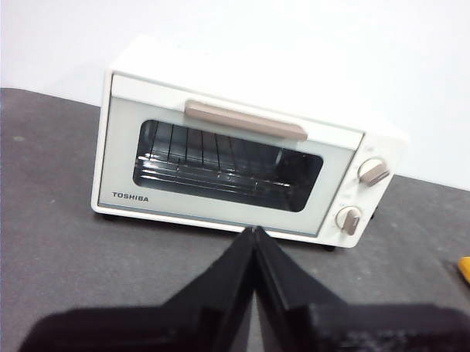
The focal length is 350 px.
Left or right: which way must the jaws travel to line up with the bar handle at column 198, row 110?
Left
Tell me the along-axis distance from the gripper's tips to the bar handle. (Unit: mm)
250 mm
